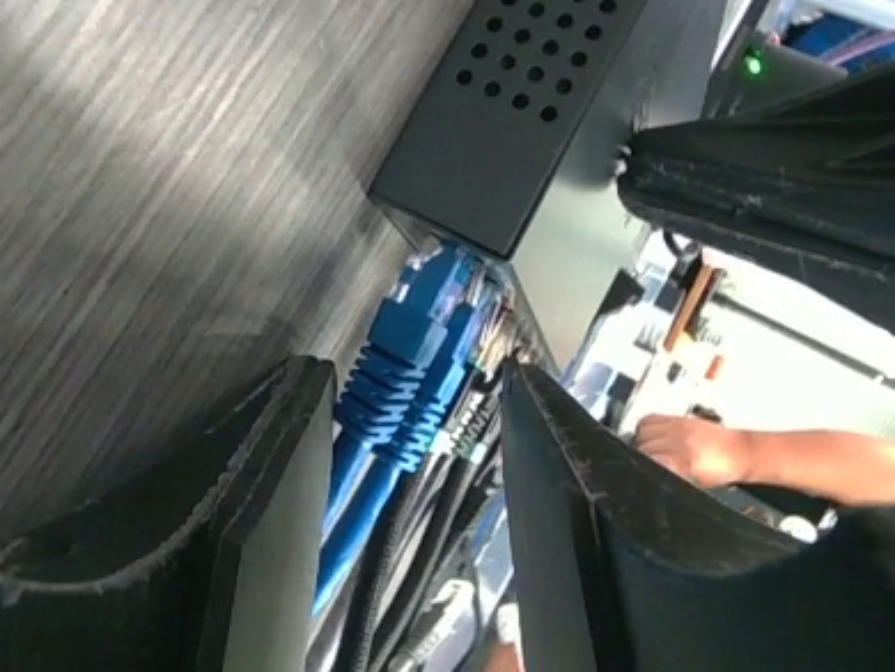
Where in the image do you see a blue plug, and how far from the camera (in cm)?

column 421, row 331, 14.7 cm

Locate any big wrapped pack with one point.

This photo doesn't show any big wrapped pack.

